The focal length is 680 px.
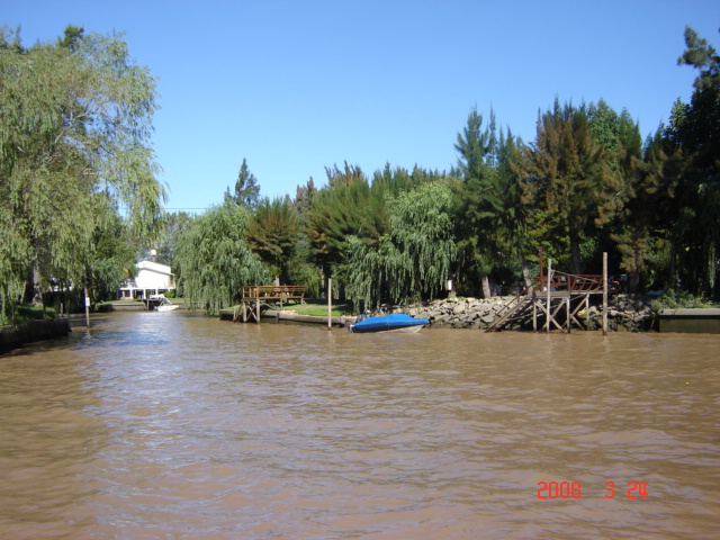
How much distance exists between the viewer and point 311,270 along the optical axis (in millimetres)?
65625

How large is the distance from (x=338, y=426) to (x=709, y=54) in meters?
29.1

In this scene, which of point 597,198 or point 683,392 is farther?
point 597,198

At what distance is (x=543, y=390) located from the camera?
16438 mm

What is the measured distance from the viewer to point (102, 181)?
25.9 metres

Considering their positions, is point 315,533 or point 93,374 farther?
point 93,374

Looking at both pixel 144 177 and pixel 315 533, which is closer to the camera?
pixel 315 533

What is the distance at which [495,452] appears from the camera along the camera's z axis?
10867 mm

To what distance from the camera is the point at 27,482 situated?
965cm

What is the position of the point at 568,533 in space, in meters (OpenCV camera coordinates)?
(2.33, 2.95, 7.61)

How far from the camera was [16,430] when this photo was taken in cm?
1289

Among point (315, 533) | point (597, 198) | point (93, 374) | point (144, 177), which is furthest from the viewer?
point (597, 198)

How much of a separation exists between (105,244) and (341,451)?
63.6m

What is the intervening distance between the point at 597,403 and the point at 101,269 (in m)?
61.8

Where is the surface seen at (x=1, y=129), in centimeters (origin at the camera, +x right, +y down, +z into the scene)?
(-1187, -464, 2255)

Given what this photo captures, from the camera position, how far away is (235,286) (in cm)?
5412

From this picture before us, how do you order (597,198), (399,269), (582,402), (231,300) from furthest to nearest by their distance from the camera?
(231,300) > (399,269) > (597,198) > (582,402)

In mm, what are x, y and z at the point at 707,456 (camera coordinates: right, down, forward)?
(5314, 2851, 10422)

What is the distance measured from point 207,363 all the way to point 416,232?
22338 mm

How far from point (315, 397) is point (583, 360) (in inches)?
409

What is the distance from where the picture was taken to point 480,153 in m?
42.3

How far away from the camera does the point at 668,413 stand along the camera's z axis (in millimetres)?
13523

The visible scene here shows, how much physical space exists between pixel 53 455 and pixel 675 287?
29711 millimetres
